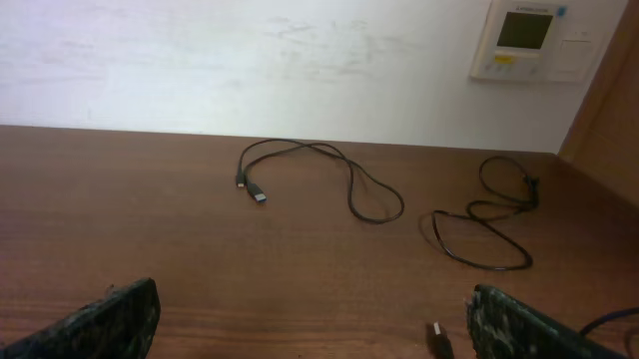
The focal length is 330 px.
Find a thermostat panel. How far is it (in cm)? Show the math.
Location: (527, 38)
Edge pixels: (481, 39), (595, 41)
Apparent span = √((595 - 481)² + (41 - 39)²) = 114 px
Real span ≈ 20.6 cm
Distance = focal length · real span / apparent span = 330 · 20.6 / 114 = 59.6 cm
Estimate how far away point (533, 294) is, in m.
0.332
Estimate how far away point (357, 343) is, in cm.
26.9
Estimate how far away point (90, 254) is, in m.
0.329
